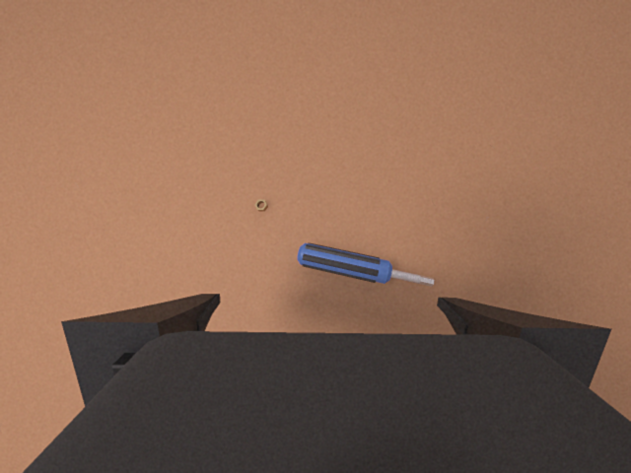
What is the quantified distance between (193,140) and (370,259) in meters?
0.208

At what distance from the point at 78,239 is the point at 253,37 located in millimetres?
274

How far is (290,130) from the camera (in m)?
0.242

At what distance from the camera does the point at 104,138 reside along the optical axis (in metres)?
0.262

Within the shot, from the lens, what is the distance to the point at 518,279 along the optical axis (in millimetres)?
191

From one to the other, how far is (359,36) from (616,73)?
234 mm

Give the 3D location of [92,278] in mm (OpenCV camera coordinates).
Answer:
(-202, 38, 226)

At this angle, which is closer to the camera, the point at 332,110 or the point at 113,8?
the point at 332,110

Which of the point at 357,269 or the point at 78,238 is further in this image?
the point at 78,238

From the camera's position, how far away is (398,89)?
0.241 m

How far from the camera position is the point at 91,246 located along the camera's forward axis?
0.233 meters

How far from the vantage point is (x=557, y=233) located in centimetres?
19.6

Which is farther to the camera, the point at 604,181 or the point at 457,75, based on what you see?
the point at 457,75

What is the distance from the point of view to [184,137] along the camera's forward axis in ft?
0.827

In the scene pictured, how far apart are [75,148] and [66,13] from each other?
0.204 meters

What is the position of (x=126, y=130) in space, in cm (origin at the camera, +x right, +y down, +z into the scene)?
(-19.7, -11.1, 26.1)

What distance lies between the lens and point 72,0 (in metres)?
0.319
